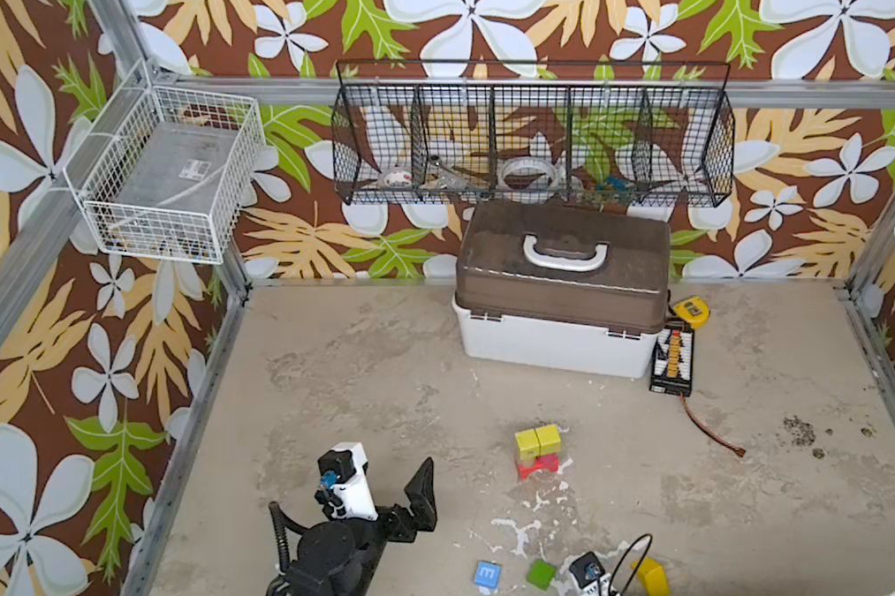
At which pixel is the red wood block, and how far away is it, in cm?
(542, 462), 94.9 cm
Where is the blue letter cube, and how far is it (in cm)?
(487, 572), 86.9 cm
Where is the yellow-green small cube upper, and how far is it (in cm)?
(549, 438), 91.9 cm
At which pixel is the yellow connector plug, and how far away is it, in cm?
(693, 310), 116.0 cm
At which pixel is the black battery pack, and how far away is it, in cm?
(671, 356), 109.8 cm
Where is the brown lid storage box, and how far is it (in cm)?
(575, 289), 93.5 cm
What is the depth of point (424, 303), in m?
1.204
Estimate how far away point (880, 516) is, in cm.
93.7
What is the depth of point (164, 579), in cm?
88.2
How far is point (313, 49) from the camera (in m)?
0.913
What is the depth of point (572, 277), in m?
0.934
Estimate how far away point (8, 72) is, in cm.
69.6
